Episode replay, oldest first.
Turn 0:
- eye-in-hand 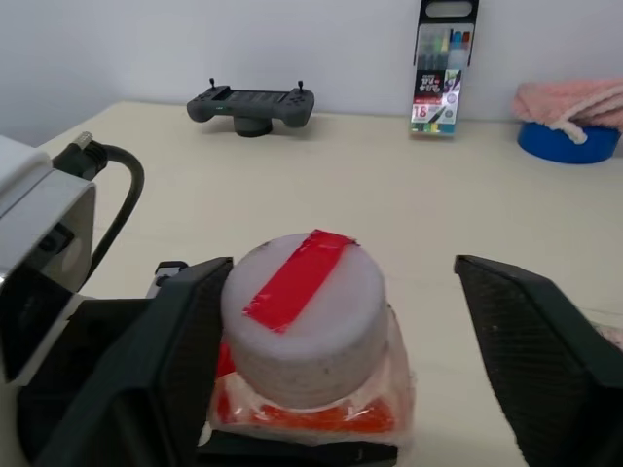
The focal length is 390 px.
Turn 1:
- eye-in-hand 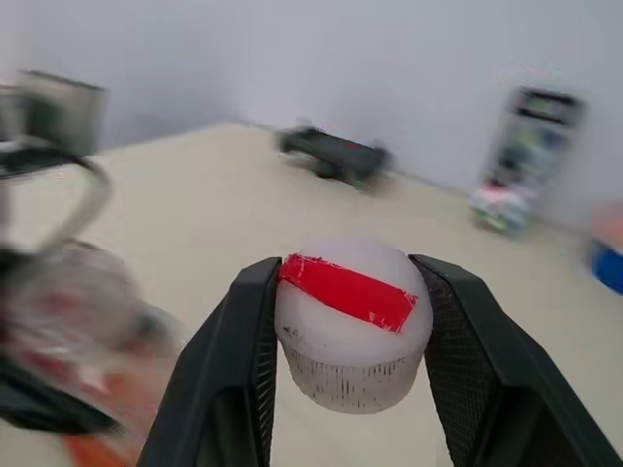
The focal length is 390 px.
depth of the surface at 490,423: 61 mm
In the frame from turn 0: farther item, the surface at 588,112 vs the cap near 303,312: the surface at 588,112
